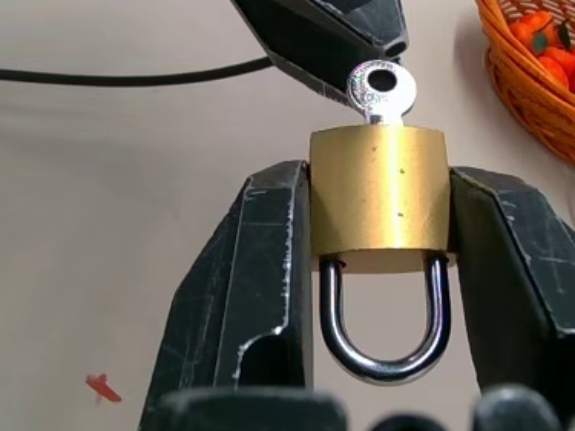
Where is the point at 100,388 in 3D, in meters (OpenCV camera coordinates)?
(-0.074, 0.068, 0.255)

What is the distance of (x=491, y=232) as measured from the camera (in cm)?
8.1

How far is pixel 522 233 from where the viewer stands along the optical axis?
7.5cm

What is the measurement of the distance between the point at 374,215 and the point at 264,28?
0.05 metres

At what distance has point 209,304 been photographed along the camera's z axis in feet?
0.23

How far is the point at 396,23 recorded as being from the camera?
9.9cm

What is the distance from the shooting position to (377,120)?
0.334 ft

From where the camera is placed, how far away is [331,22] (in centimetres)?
10.0

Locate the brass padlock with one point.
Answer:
(376, 190)

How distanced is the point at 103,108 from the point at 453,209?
0.863ft

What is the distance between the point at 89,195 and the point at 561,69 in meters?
0.38

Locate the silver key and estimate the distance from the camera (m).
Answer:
[382, 86], 0.104 m

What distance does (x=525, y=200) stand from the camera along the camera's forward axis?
0.270 feet

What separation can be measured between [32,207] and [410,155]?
22.9 cm

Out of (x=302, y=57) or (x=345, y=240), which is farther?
(x=302, y=57)

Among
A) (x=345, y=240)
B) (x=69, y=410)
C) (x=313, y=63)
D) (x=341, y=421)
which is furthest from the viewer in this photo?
(x=69, y=410)

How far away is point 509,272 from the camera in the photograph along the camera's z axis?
0.07 m

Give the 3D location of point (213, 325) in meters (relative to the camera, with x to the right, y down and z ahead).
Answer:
(-0.008, 0.012, 0.067)

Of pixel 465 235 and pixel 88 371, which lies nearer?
pixel 465 235
